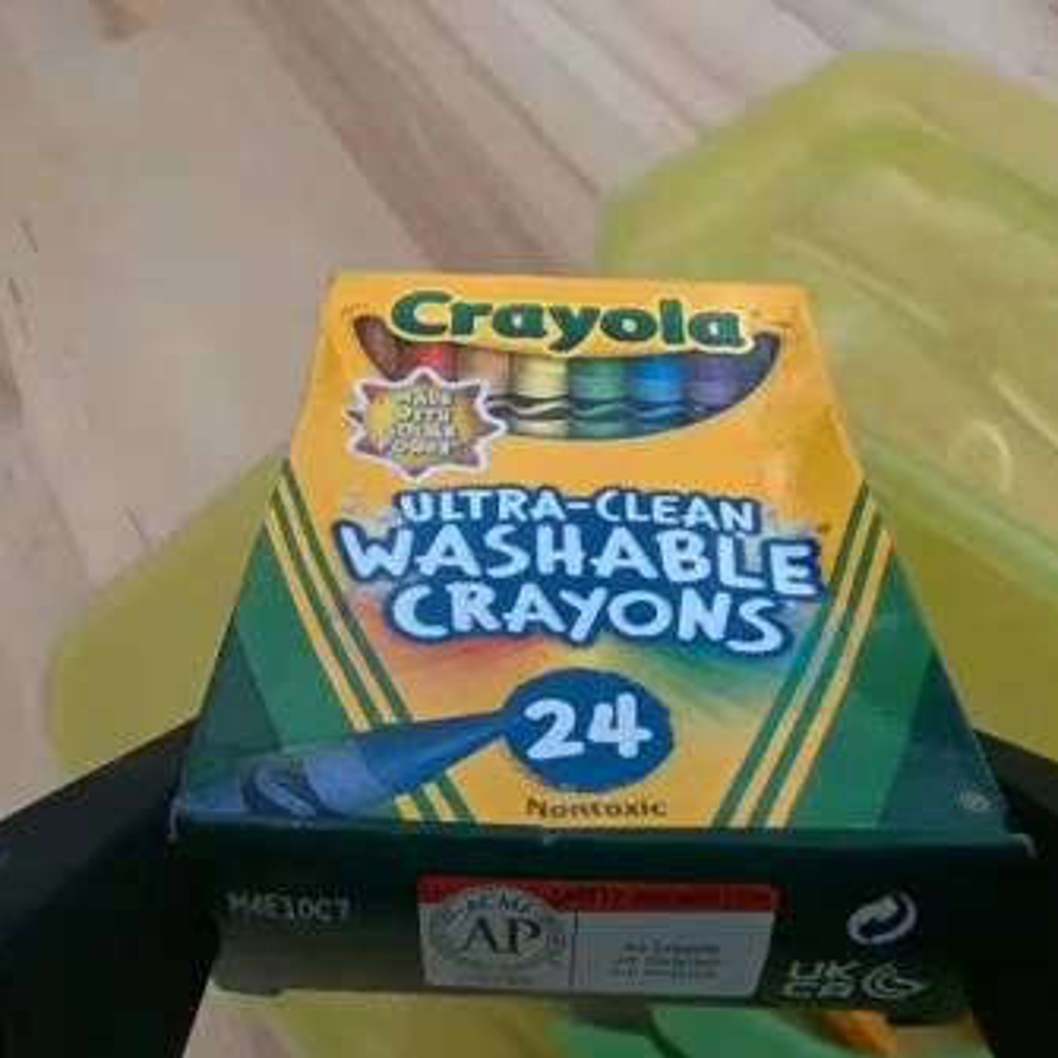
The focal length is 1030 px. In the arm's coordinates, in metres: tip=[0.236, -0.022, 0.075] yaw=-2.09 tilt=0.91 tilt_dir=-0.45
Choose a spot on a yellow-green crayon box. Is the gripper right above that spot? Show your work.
Yellow-green crayon box: pixel (589, 769)
Spot straight below the gripper: (584, 753)
Error right in the picture ≈ 0.000 m
Error up in the picture ≈ -0.013 m
Picture right, in the arm's axes = (cos(yaw), sin(yaw)) = (cos(-2.09), sin(-2.09)) = (-0.496, -0.868)
Picture up, in the arm's axes = (-sin(yaw), cos(yaw)) = (0.868, -0.496)
Move = error right × picture right + error up × picture up = 0.000 × (-0.496, -0.868) + (-0.013) × (0.868, -0.496) = (-0.011, 0.006) m
New position = tip + move = (0.236, -0.022) + (-0.011, 0.006) = (0.225, -0.016) m
Length of the move = √((-0.011)² + 0.006²) = 0.013 m
Lined up (within 0.02 m)? 0.013 < 0.02, so yes
